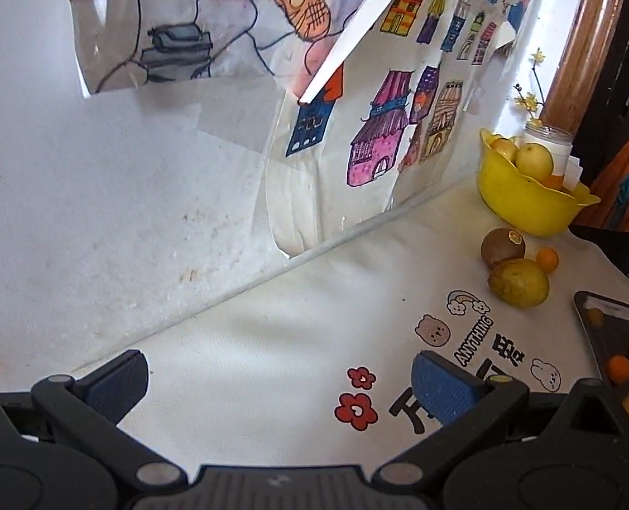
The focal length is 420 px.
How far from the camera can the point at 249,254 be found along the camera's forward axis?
314mm

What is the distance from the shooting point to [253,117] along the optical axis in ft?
0.771

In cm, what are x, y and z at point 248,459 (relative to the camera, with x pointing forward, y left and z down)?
(22.2, 3.8, 12.2)

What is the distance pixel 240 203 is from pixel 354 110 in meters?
0.115

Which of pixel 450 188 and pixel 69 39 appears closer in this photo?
pixel 69 39

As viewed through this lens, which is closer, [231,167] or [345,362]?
[231,167]

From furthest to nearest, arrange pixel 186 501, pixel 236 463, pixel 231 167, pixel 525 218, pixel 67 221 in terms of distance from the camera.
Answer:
pixel 525 218 → pixel 231 167 → pixel 236 463 → pixel 67 221 → pixel 186 501

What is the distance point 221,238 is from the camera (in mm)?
277

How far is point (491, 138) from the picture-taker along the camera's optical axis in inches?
23.72

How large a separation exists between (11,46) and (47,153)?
0.053 m

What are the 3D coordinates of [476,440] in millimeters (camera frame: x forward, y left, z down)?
(68, -31, 35)

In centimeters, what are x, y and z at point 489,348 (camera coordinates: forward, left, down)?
(35.9, -16.7, 8.8)

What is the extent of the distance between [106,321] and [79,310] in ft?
0.081

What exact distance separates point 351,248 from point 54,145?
314 millimetres

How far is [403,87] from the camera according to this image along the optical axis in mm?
336

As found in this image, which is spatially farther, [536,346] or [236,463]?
[536,346]

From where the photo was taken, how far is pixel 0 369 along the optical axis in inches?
7.11

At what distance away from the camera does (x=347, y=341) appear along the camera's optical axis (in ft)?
1.048

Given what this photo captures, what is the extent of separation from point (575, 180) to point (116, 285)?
654 millimetres

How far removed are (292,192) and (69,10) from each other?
0.657 ft

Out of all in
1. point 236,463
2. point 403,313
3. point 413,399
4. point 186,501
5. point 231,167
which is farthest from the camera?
point 403,313

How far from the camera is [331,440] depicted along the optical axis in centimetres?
24.7

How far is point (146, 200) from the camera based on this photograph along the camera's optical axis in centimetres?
20.9
